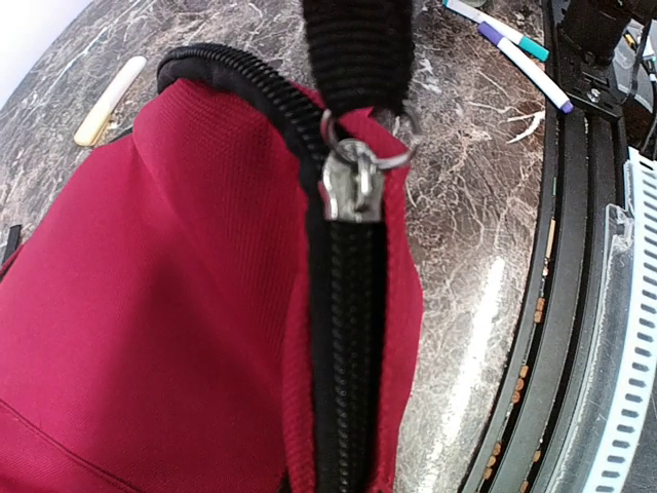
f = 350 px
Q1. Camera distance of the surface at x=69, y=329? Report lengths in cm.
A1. The surface at x=69, y=329 sits about 12.5 cm away.

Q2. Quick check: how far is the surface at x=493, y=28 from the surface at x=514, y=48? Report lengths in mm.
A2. Around 33 mm.

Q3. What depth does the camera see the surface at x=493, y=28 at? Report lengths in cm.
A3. 26.5 cm.

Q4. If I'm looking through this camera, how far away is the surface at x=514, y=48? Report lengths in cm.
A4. Around 25.3 cm.

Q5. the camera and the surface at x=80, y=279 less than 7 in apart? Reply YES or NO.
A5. YES

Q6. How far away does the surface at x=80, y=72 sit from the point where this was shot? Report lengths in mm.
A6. I'd estimate 345 mm.

